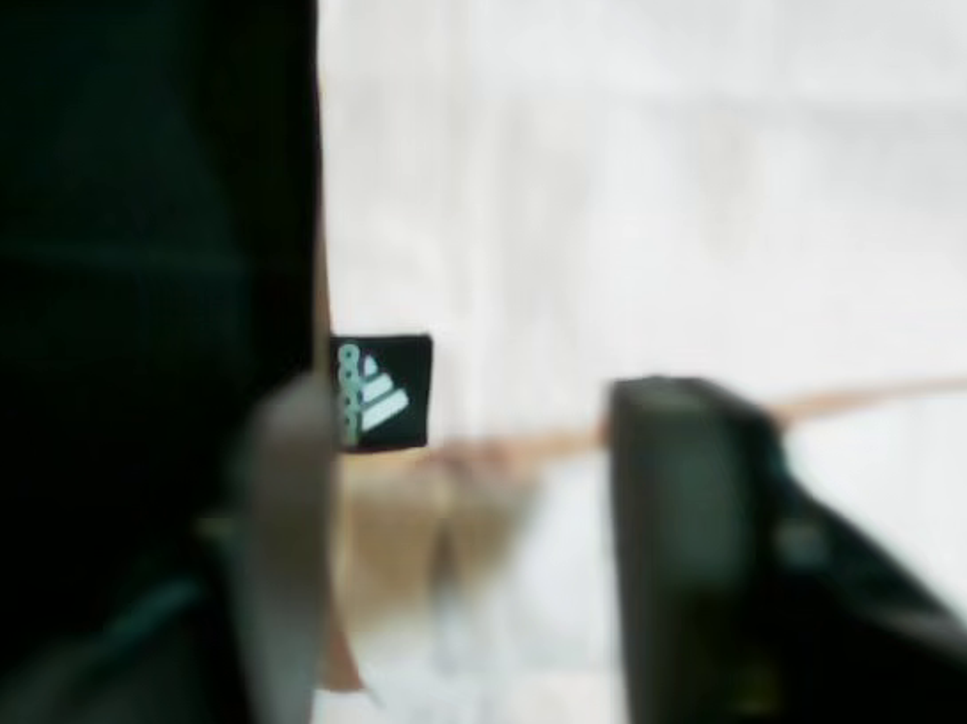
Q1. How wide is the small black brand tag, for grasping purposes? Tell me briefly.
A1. About 1.5 centimeters across.

